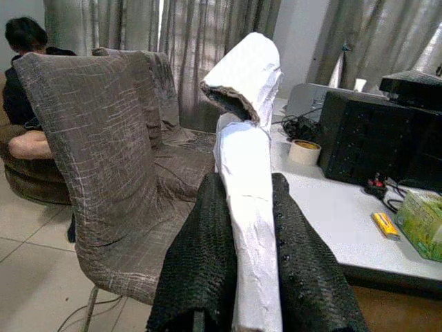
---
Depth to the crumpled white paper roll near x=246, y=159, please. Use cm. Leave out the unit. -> 7.5
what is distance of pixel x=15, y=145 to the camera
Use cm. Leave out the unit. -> 121.7
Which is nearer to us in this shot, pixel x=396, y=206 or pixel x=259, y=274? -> pixel x=259, y=274
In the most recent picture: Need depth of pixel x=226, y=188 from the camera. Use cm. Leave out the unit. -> 7.3
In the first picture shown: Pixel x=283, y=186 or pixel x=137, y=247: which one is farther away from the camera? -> pixel x=137, y=247
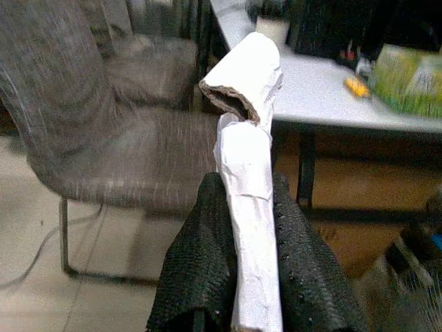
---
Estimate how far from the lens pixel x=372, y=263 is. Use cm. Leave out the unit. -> 92.3
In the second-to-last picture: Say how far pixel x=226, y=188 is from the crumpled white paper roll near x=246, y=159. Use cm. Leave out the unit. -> 1.0
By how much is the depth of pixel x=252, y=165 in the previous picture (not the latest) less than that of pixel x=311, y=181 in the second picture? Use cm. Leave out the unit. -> 46.8
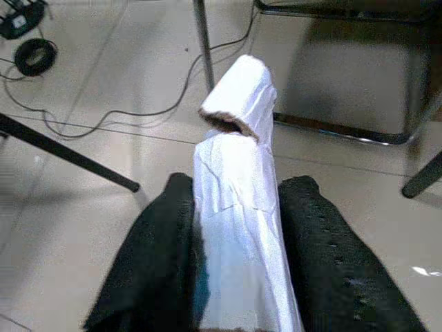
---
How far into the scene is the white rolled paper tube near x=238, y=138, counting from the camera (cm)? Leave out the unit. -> 8.0
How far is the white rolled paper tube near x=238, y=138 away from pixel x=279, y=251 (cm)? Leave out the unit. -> 3.2
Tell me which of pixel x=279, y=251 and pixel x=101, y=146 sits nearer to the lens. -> pixel x=279, y=251
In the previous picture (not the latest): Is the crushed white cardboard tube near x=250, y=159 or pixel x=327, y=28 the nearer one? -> crushed white cardboard tube near x=250, y=159
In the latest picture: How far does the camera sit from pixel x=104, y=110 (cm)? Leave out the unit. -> 87.8
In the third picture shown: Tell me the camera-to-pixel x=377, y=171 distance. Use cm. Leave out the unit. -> 61.5
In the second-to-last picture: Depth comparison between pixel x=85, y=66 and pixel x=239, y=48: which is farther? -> pixel x=85, y=66
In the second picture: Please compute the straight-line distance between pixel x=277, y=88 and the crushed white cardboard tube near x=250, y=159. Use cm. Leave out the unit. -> 3.4
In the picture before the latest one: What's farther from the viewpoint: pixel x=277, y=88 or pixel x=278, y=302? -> pixel x=277, y=88
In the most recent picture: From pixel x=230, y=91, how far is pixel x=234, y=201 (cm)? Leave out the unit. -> 3.2
